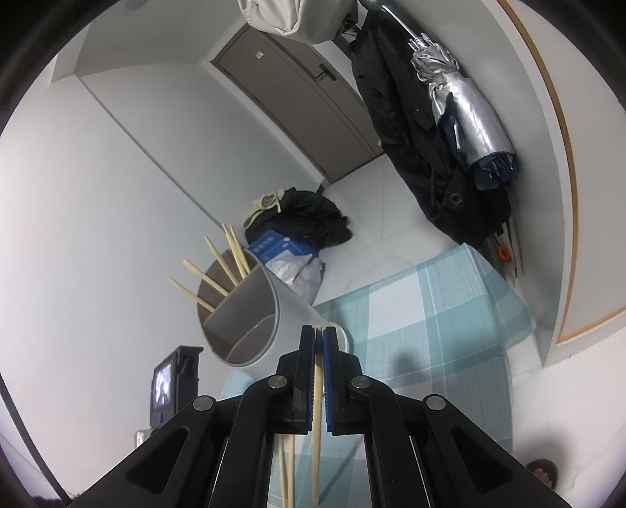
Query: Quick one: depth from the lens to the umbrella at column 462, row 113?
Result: 20.3 cm.
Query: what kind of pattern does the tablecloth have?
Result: It has a checked pattern of large blocks and bands.
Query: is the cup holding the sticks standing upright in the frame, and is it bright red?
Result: No, the cup is grey-white and appears tilted in the frame.
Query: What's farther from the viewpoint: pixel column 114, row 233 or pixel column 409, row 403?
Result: Pixel column 114, row 233.
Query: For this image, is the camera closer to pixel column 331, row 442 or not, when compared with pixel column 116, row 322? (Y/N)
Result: Y.
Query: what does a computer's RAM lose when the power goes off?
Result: Its stored data
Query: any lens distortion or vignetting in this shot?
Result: Yes, it has a wide fisheye look with dark curved corners.
